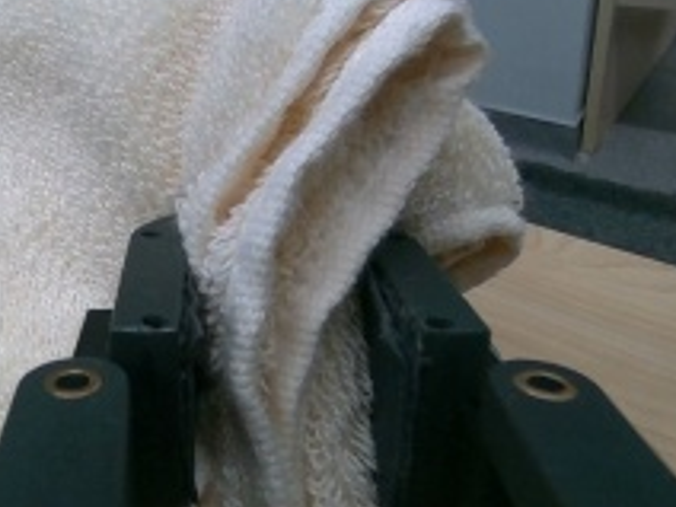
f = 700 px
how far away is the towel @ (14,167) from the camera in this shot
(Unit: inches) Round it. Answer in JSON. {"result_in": 4}
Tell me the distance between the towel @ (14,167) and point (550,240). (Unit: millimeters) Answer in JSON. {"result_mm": 432}
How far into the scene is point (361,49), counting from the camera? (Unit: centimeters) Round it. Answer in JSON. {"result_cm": 8}
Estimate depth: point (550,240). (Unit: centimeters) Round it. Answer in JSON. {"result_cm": 49}
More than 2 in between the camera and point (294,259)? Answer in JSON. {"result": true}
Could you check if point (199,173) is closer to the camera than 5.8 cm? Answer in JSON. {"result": false}
